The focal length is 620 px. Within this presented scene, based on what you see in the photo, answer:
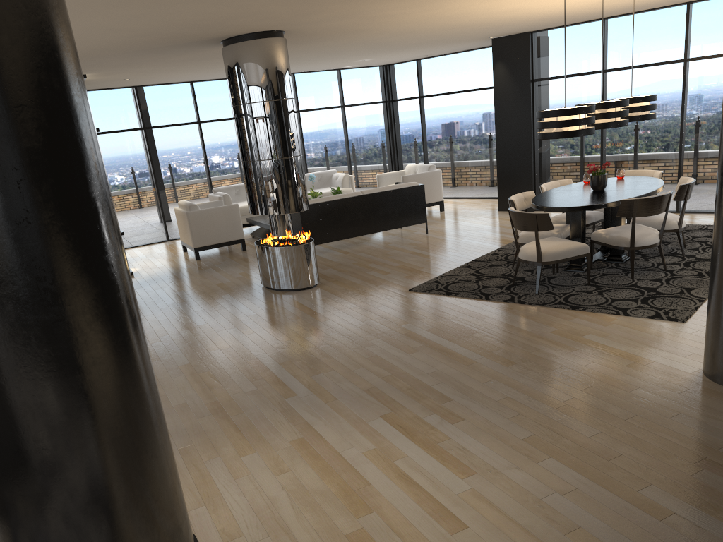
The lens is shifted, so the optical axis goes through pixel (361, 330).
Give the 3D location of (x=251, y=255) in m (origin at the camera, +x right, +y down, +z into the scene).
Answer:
(-1.67, -1.14, 9.48)

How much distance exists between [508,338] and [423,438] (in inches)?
67.0

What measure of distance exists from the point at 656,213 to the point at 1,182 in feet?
18.9

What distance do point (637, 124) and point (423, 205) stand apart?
3250 mm

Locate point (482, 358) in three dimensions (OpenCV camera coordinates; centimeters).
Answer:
(91, 21, 471)

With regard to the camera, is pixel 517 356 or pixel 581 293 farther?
pixel 581 293

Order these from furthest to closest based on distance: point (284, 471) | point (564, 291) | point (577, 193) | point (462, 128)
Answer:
point (462, 128), point (577, 193), point (564, 291), point (284, 471)

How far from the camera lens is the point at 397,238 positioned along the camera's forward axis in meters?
9.46

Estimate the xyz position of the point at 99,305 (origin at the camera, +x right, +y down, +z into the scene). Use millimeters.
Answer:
(-855, -81, 2031)

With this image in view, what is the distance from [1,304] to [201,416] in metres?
2.47

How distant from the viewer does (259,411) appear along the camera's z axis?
4.28m

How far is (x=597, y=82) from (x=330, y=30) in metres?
4.46

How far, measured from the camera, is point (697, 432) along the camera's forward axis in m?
3.40

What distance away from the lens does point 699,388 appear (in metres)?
3.88

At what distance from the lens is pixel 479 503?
3.02 meters

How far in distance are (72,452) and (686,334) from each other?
4324mm

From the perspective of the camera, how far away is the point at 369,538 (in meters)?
2.87

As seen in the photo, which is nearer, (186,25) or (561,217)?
(186,25)

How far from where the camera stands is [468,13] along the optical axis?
678 centimetres

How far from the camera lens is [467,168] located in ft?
40.6

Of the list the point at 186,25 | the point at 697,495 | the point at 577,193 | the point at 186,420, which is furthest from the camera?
the point at 577,193

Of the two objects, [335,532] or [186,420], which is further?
[186,420]

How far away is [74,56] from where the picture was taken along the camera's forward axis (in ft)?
6.32
